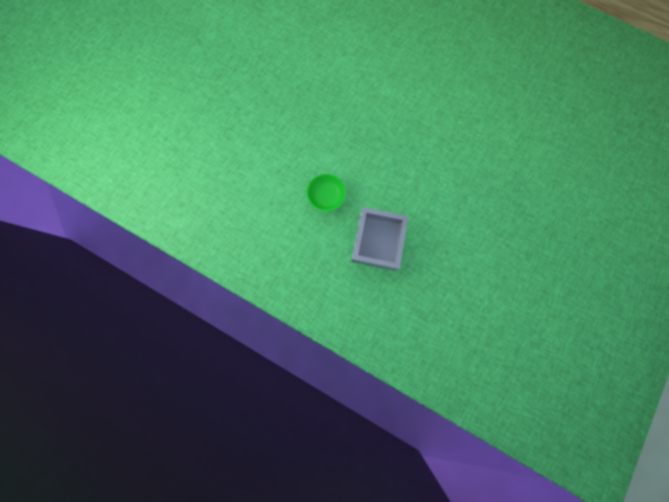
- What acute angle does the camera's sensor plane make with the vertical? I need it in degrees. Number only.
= 80
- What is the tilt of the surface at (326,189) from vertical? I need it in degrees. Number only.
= 88
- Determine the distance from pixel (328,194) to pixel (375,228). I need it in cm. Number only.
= 11
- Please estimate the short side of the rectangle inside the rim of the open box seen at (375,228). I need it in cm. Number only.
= 7
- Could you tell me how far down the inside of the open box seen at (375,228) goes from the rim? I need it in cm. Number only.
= 3
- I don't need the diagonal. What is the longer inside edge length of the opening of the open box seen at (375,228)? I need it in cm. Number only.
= 8
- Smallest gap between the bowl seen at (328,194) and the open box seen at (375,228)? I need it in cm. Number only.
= 4
